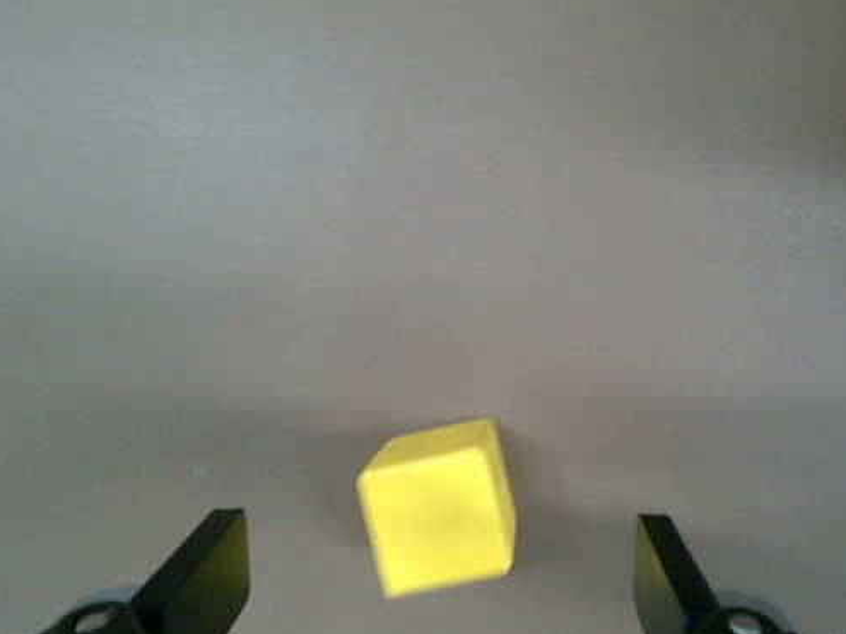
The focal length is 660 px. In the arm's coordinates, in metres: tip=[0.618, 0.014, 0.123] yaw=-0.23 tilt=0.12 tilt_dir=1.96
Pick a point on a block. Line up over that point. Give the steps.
Block: at (436, 499)
Where the gripper would land: (478, 441)
Offset right in the picture ≈ -0.015 m
Offset up in the picture ≈ -0.021 m
Picture right, in the arm's axes = (cos(yaw), sin(yaw)) = (cos(-0.23), sin(-0.23)) = (0.974, -0.228)
Picture up, in the arm's axes = (-sin(yaw), cos(yaw)) = (0.228, 0.974)
Move = offset right · picture right + offset up · picture up = -0.015 · (0.974, -0.228) + (-0.021) · (0.228, 0.974) = (-0.019, -0.017) m
Goal = tip + move = (0.618, 0.014) + (-0.019, -0.017) = (0.599, -0.003) m
Distance to move = √((-0.019)² + (-0.017)²) = 0.025 m
Lined up to begin with (within 0.02 m)? 0.025 ≥ 0.02, so no
